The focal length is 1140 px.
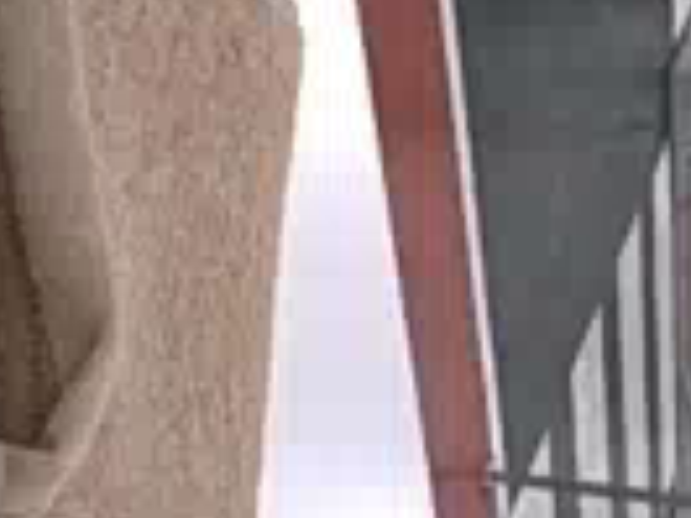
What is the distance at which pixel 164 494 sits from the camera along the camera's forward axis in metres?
0.309

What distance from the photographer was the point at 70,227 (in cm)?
23.8

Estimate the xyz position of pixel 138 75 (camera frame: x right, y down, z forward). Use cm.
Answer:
(-5.6, -4.9, 30.2)

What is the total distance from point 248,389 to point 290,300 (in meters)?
0.089

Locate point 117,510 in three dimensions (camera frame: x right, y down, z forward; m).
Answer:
(-0.059, 0.065, 0.288)

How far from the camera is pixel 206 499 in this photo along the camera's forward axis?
1.079ft

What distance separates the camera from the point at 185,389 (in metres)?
0.320

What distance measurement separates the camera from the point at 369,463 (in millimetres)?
517

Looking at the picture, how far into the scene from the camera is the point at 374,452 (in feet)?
1.709

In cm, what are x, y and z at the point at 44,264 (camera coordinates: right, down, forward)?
(-6.5, 0.1, 23.8)

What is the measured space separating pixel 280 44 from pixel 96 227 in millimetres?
141

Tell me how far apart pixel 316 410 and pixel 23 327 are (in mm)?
240

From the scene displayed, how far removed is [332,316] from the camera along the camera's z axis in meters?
0.479

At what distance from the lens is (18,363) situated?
0.781 feet

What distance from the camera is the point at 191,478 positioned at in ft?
1.054
